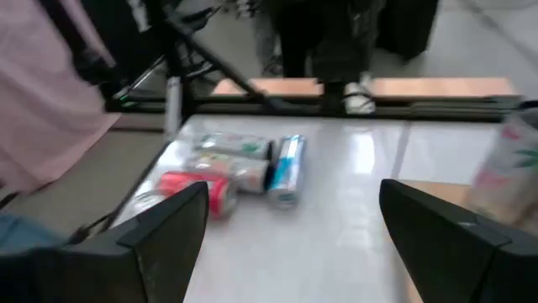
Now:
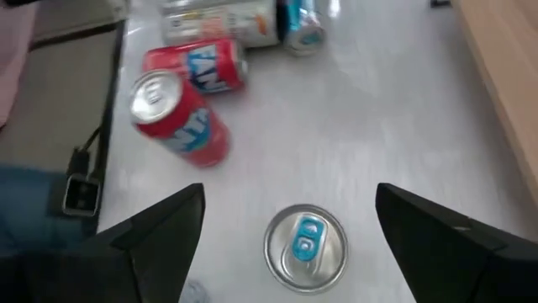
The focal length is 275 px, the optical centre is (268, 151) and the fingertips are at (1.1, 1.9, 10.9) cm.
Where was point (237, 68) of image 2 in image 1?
[223, 202]
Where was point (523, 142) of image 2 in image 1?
out of view
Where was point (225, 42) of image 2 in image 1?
[222, 181]
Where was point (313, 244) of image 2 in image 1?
out of view
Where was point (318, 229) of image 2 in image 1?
out of view
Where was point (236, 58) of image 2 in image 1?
[225, 195]
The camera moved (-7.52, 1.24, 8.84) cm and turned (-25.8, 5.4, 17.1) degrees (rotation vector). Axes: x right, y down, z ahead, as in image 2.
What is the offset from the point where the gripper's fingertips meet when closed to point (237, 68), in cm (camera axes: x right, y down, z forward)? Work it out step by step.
Match in image 1: (223, 202)
Lens distortion: small
Corrected for the turn = (223, 202) rotated by (25.8, -5.4, -17.1) degrees = (194, 93)
Parallax in x = 194 - 237 = -43 px
Pixels from centre = 194 - 268 = -74 px
Depth = (focal length * move right - pixels from centre * move ahead) / parallax = (275 * (-7.52) - (-74) * 8.84) / (-43) = (-2068 - (-654.16)) / (-43) = -1413.84 / (-43) = 32.9 cm
Right of the camera = (x - centre x) * depth / focal length = (237 - 268) * 32.9 / 275 = -3.7 cm
Down from the camera = (y - centre y) * depth / focal length = (68 - 151) * 32.9 / 275 = -9.9 cm
From the fingertips = (right, down, depth) - fingertips = (-3.7, -9.9, 32.9) - (1.1, 1.9, 10.9) = (-4.8, -11.8, 22.0) cm
If I closed now, would that point be between the fingertips? no
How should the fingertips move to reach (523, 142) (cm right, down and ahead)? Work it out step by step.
Match in image 1: out of view, so can't triangulate
Estimated depth ~ 23.7 cm
Right of the camera ~ 22.3 cm
Down from the camera ~ -0.7 cm
From the fingertips = (right, down, depth) - fingertips = (22.3, -0.7, 23.7) - (1.1, 1.9, 10.9) = (21.2, -2.6, 12.8) cm
If I closed now, would that point be between the fingertips? no
